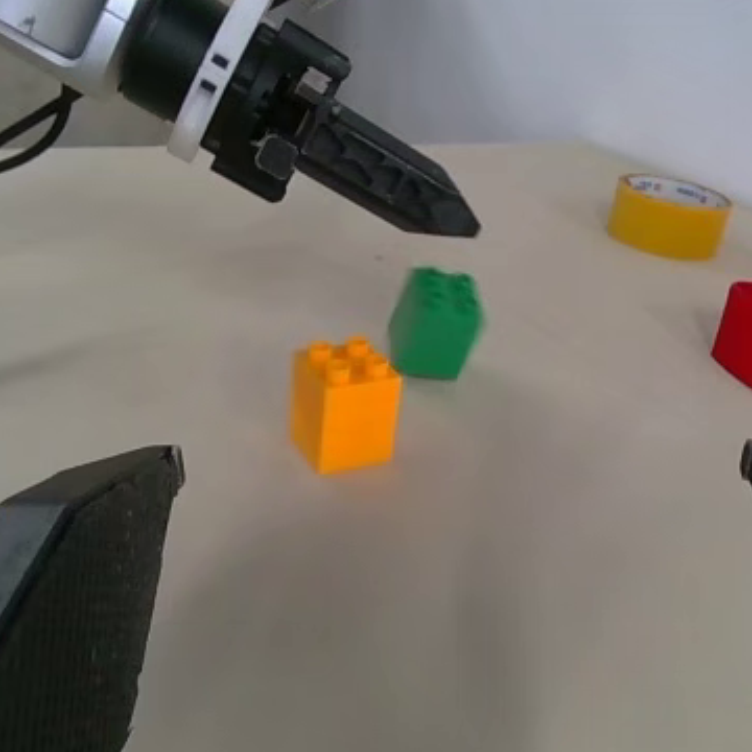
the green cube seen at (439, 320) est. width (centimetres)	3.9
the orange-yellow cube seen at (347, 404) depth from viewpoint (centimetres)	30.0
